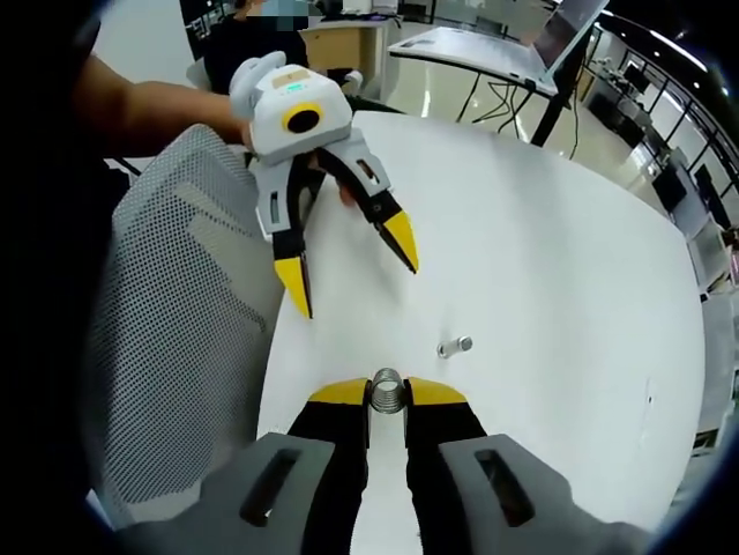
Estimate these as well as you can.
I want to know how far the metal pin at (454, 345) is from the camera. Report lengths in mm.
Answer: 180 mm
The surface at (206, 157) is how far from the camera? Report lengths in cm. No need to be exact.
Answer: 15 cm
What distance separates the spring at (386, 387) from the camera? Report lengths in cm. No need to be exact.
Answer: 11 cm
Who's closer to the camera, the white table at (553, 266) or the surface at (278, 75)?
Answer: the surface at (278, 75)
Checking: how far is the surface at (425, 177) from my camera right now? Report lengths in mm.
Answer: 313 mm
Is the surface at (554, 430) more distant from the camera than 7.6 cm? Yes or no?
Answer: yes
